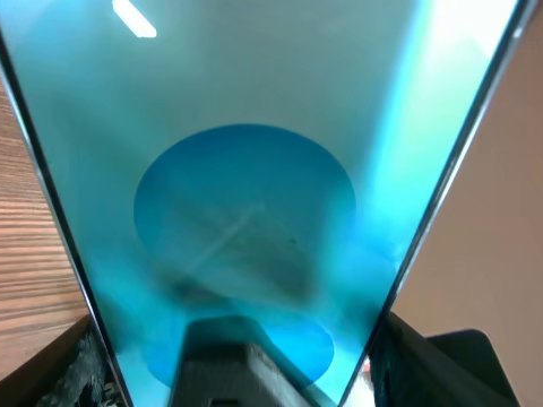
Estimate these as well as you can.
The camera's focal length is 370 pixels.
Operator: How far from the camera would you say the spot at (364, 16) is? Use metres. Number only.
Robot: 0.058
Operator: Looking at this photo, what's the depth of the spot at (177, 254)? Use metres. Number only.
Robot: 0.075
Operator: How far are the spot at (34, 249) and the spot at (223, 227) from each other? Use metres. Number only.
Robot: 0.256
